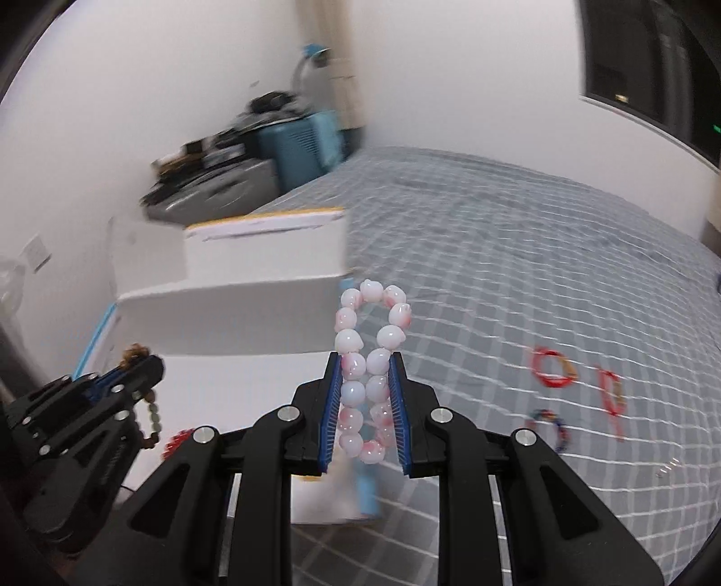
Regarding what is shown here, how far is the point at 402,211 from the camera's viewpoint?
740mm

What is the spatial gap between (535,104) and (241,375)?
1219 millimetres

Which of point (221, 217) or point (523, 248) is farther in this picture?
point (221, 217)

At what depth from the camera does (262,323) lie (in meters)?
0.322

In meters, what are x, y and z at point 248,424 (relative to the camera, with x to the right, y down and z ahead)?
(-0.139, 0.151, 0.275)

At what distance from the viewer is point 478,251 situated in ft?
1.880

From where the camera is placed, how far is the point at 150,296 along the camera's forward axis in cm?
27.8

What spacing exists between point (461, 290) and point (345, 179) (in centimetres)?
66.2

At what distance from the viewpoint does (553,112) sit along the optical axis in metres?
0.706

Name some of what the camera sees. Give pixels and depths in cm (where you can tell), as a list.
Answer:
- grey checked bedspread (518, 271): 51.3 cm
- pink-and-white bead bracelet (367, 356)

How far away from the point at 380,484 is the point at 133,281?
0.430 m

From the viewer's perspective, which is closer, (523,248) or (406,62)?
(523,248)

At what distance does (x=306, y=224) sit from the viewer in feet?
1.651

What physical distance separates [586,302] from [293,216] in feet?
1.971

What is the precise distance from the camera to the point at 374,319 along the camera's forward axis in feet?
1.336

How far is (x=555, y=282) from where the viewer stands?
0.481 meters

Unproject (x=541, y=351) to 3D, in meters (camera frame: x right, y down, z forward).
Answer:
(0.248, 0.083, 0.337)
